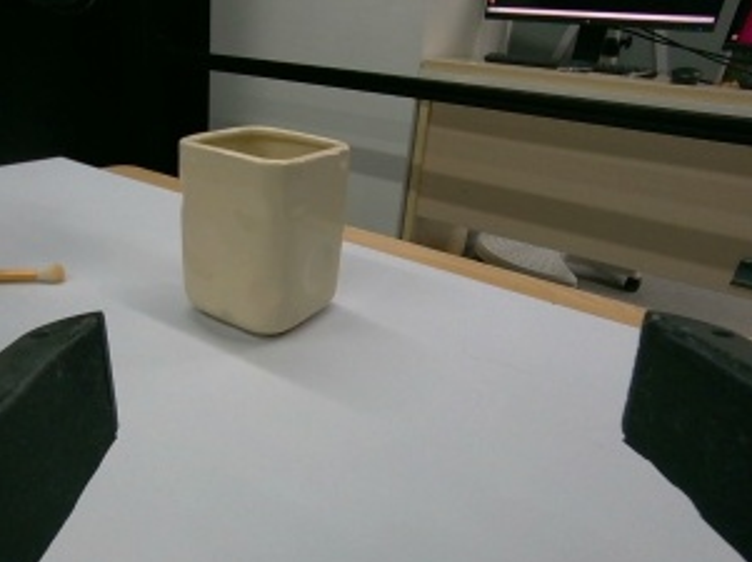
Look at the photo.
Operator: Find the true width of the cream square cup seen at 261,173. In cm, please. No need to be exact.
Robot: 9 cm
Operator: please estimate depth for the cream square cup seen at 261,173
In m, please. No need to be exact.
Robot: 0.28 m
